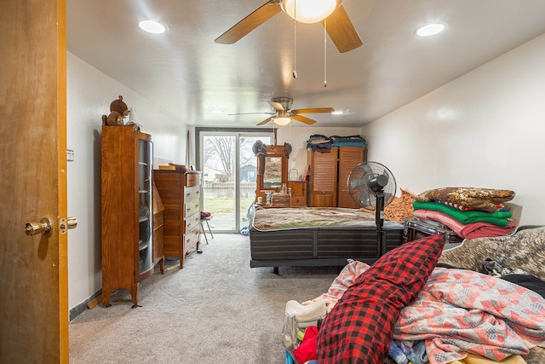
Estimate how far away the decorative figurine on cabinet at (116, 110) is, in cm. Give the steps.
Endpoints: (122, 96), (103, 125)
Actual span: about 33.3 cm
Span in pixels = sqrt((122 - 103)^2 + (125 - 96)^2) = 35 px
Focal length: about 260 px
Depth = focal length * actual span / span in pixels = 260 * 33.3 / 35 = 247.4 cm
